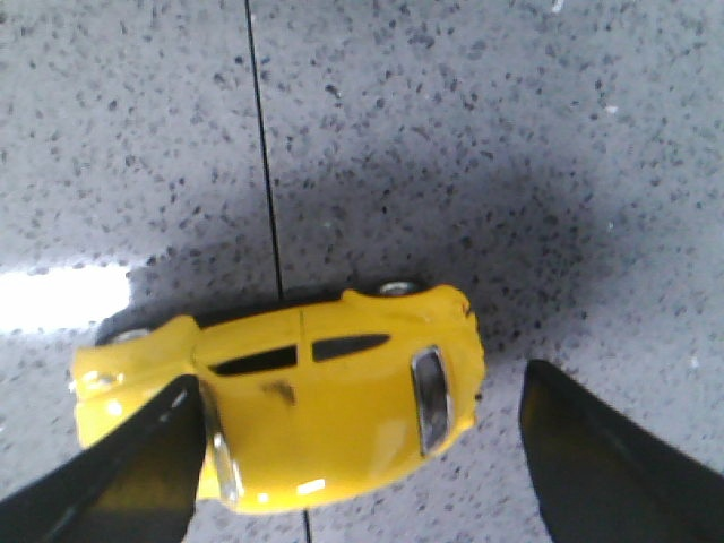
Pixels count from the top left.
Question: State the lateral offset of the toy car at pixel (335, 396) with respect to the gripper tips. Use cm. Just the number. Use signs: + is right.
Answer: -0.8

